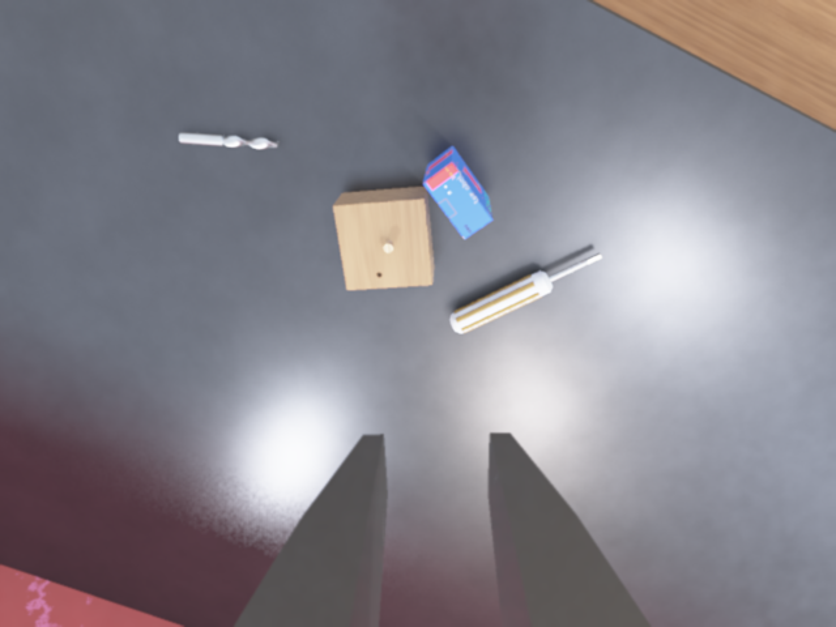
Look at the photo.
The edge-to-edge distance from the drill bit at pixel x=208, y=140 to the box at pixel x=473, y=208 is 4.1 in.
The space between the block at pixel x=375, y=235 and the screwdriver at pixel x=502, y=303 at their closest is 1.4 in.
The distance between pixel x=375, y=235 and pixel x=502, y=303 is 4.2 in.
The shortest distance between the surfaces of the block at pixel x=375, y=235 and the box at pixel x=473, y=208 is 0.4 in.
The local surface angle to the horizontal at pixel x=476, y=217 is 0°.
